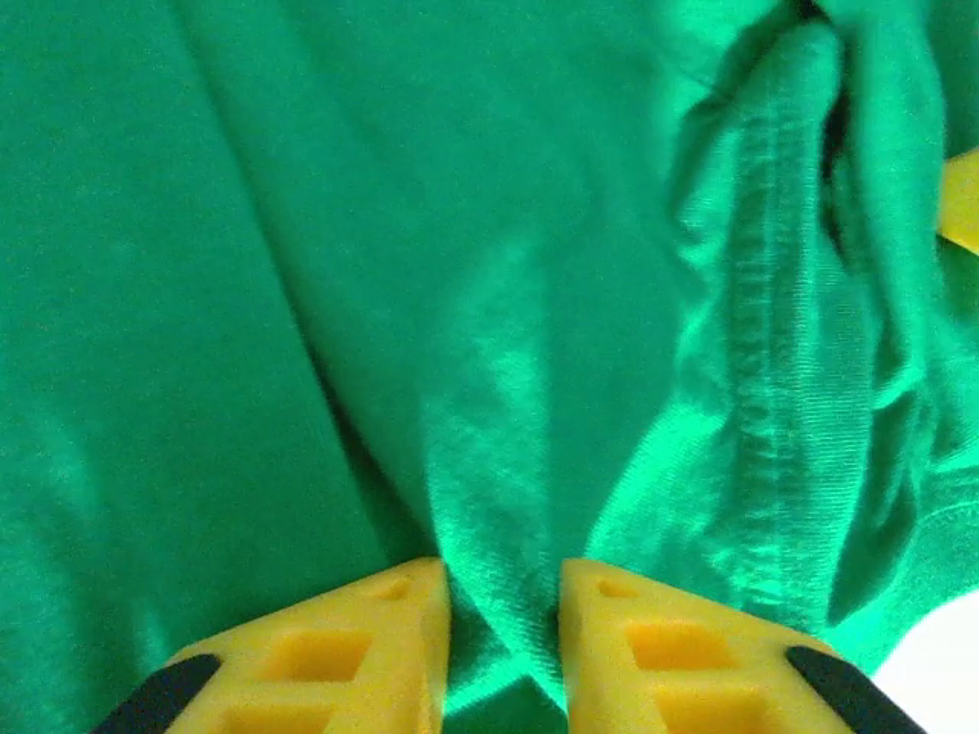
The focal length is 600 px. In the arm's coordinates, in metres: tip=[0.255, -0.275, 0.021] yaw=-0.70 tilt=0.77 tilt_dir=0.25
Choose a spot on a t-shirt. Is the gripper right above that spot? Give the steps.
T-shirt: at (383, 276)
Spot straight below the gripper: (500, 590)
Error right in the image ≈ -0.022 m
Error up in the image ≈ 0.047 m
Image right, in the arm's axes = (cos(yaw), sin(yaw)) = (cos(-0.70), sin(-0.70)) = (0.765, -0.644)
Image up, in the arm's axes = (-sin(yaw), cos(yaw)) = (0.644, 0.765)
Move = error right × image right + error up × image up = -0.022 × (0.765, -0.644) + 0.047 × (0.644, 0.765) = (0.013, 0.050) m
New position = tip + move = (0.255, -0.275) + (0.013, 0.050) = (0.268, -0.225) m
Distance to move = √(0.013² + 0.050²) = 0.052 m
Lined up (within 0.02 m)? 0.052 ≥ 0.02, so no
